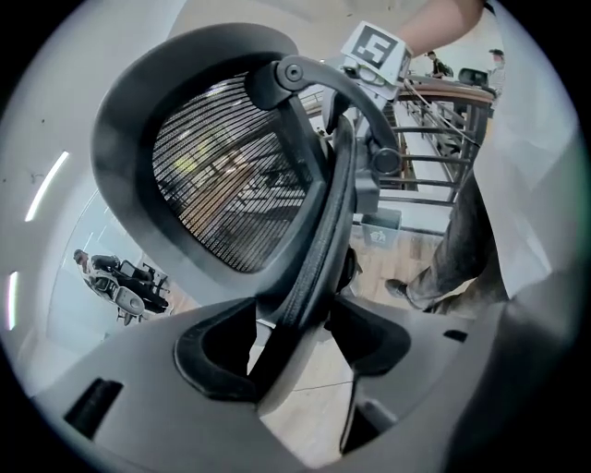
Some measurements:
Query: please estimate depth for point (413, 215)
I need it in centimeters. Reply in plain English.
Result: From the lens, point (413, 215) is about 91.9cm away.
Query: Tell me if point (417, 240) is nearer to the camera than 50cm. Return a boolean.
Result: false
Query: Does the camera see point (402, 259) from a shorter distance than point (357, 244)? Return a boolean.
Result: true
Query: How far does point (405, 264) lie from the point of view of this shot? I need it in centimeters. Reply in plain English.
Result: The distance from the camera to point (405, 264) is 85.6cm.
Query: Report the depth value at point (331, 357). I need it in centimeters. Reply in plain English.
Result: Point (331, 357) is at a depth of 71.7cm.
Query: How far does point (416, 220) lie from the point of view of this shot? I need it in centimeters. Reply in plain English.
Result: In camera coordinates, point (416, 220) has a depth of 91.7cm.
